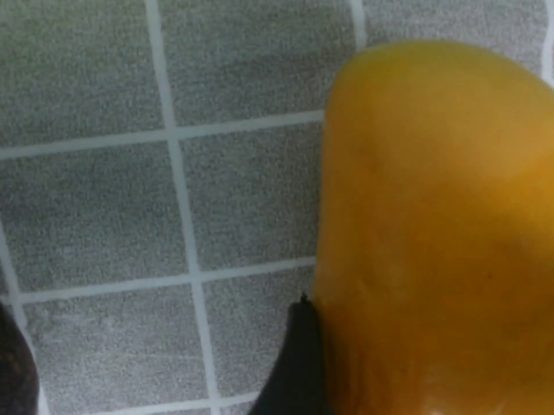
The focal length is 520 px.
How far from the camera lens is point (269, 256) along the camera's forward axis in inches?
5.43

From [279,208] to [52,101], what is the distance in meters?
0.06

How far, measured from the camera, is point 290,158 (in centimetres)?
13.2

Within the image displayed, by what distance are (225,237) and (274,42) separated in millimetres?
50

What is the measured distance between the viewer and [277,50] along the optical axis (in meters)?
0.13

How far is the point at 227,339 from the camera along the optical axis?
0.468ft

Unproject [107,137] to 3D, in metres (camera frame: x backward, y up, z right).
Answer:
(-0.127, 0.017, -0.042)

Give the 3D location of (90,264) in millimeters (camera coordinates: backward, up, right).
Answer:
(-134, -15, -48)

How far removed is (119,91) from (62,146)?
0.02m

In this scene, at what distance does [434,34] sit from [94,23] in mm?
80

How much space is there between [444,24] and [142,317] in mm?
106

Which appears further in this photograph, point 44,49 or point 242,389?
point 242,389

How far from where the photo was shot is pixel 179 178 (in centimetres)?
13.1

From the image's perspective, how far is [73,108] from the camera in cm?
12.5

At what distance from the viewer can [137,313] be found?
0.14m

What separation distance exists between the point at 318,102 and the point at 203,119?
0.094 feet

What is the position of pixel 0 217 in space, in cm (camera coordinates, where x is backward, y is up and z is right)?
(-12.9, -0.3, -7.0)

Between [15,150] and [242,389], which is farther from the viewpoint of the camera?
[242,389]

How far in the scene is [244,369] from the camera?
145 millimetres

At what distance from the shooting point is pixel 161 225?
133 mm
